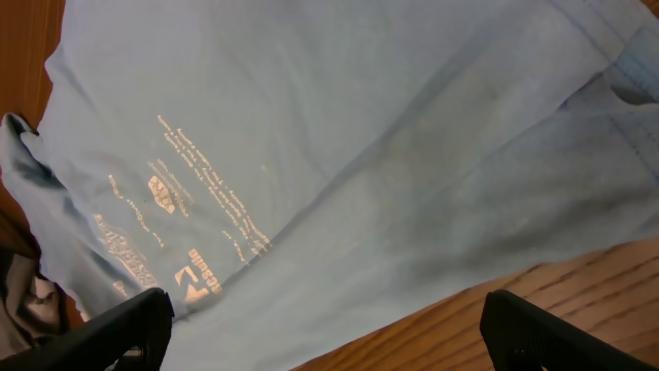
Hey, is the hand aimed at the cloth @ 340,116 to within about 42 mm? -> yep
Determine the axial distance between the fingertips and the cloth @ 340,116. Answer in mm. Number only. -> 129
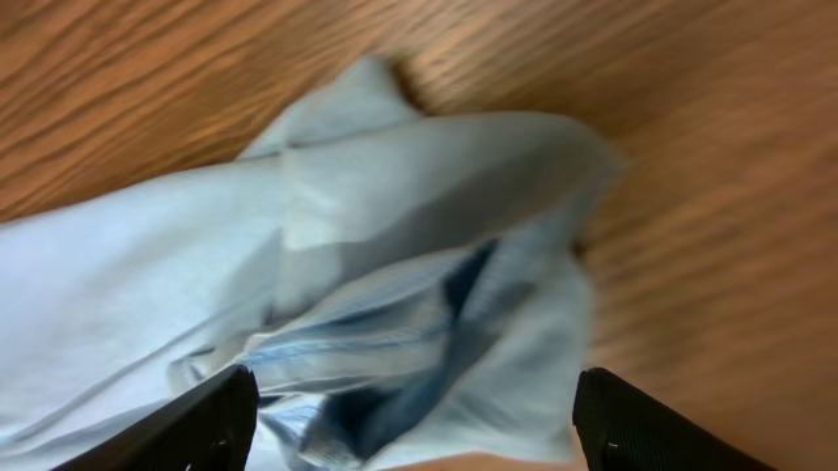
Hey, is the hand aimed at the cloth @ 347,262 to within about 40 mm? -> yep
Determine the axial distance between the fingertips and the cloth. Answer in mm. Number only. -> 68
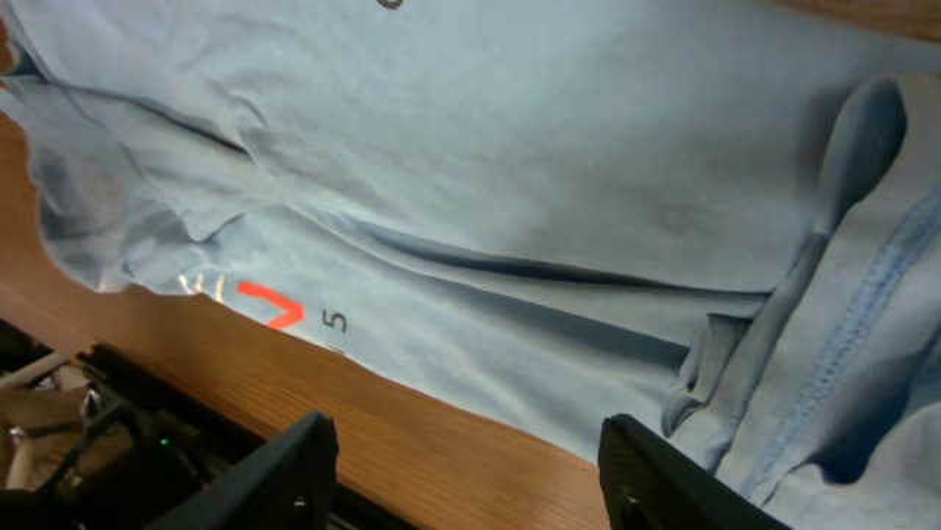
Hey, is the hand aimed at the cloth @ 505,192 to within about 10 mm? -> nope
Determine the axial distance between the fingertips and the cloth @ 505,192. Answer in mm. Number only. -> 85
